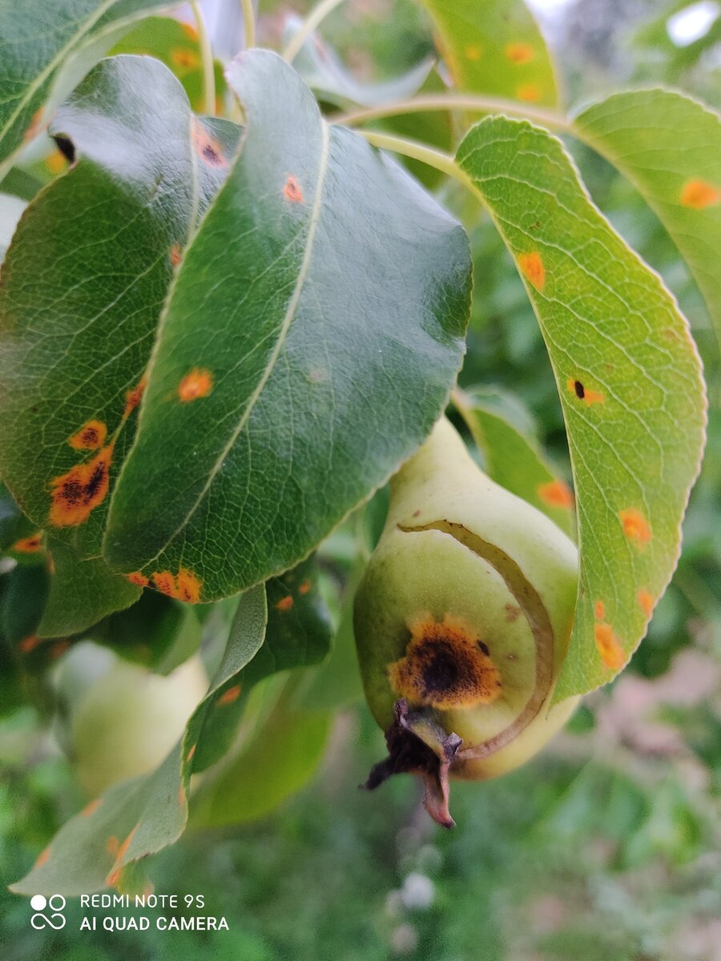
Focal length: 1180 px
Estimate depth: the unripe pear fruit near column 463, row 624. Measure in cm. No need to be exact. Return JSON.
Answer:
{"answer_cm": 19}
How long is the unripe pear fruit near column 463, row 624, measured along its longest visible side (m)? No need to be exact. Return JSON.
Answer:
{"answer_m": 0.06}
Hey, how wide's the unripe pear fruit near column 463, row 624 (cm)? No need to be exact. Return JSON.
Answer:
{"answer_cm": 3}
